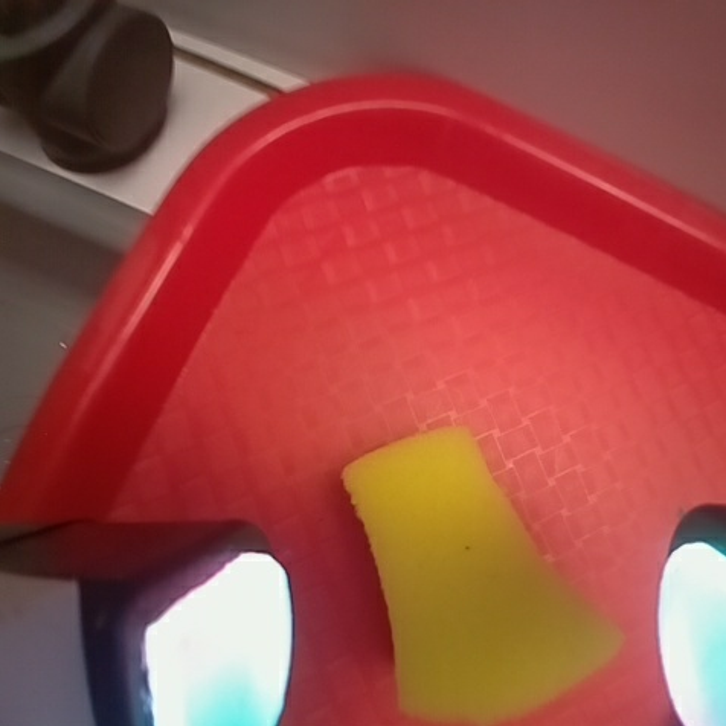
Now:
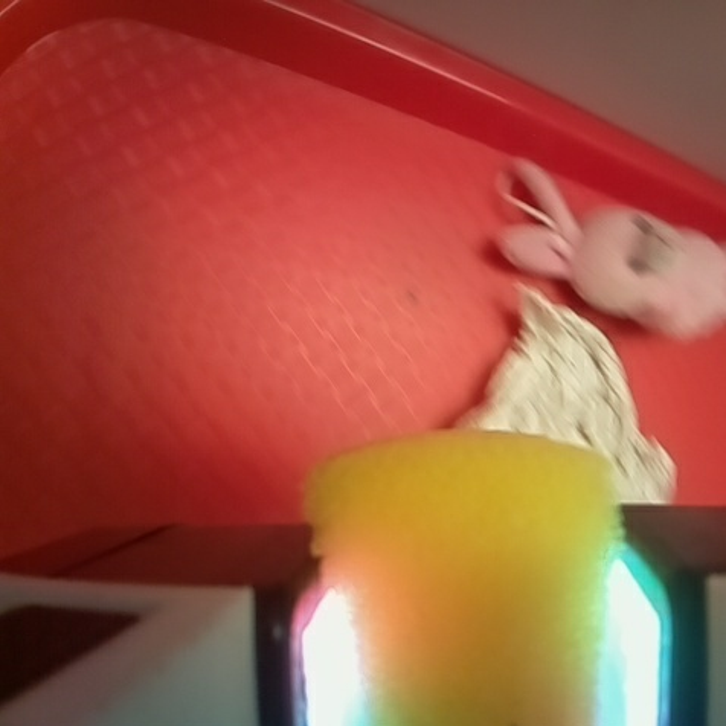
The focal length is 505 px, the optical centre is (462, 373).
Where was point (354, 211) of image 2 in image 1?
[630, 403]
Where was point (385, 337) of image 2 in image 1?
[642, 560]
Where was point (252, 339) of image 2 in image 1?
hidden
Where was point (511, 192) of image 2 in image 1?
out of view
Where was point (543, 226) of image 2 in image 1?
out of view
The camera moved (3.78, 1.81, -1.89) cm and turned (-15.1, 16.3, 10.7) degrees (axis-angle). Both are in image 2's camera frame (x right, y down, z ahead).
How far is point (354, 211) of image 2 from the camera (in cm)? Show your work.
Match in image 1: (630, 403)
Lens distortion: small
Corrected for the turn = (630, 403) rotated by (15.1, -16.3, -10.7) degrees = (473, 252)
Disparity in x = 473 - 354 = 119 px
Pixels from centre = 473 - 462 = 11 px
Depth = (focal length * move right - pixels from centre * move ahead) / disparity = (505 * 3.78 - 11 * (-1.89)) / 119 = (1908.9 - (-20.79)) / 119 = 1929.69 / 119 = 16.2 cm
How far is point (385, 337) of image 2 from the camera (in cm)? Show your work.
Match in image 1: (642, 560)
Lens distortion: small
Corrected for the turn = (642, 560) rotated by (15.1, -16.3, -10.7) degrees = (502, 393)
Disparity in x = 502 - 385 = 117 px
Pixels from centre = 502 - 462 = 40 px
Depth = (focal length * move right - pixels from centre * move ahead) / disparity = (505 * 3.78 - 40 * (-1.89)) / 117 = (1908.9 - (-75.6)) / 117 = 1984.5 / 117 = 17.0 cm
